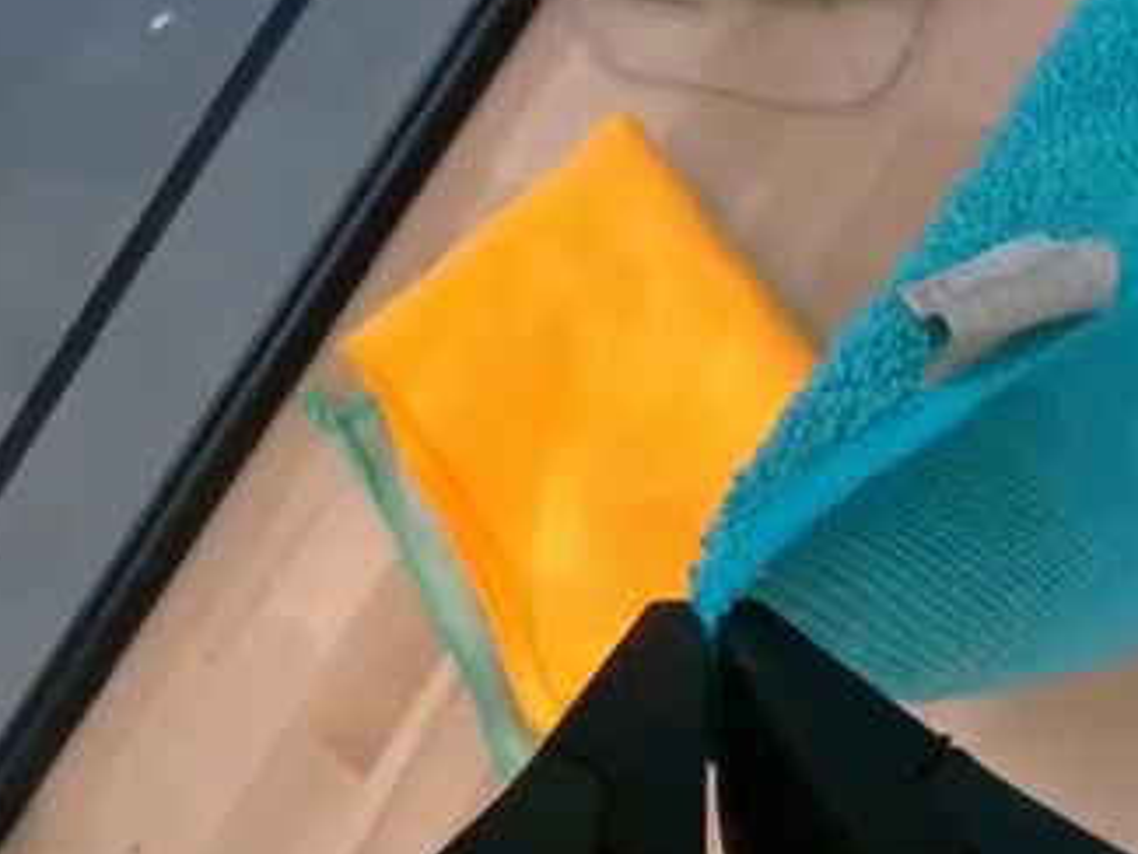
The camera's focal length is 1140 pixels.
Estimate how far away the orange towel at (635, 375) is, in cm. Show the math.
Physical size ≈ 14.5 cm
Opposite edges: (449, 533), (751, 278)
Size in the image = √((751 - 449)² + (533 - 278)²) = 395 px
Depth = focal length × physical size / size in the image = 1140 × 14.5 / 395 = 41.8 cm
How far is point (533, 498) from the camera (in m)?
0.421
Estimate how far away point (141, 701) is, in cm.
51.3
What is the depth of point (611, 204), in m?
0.429
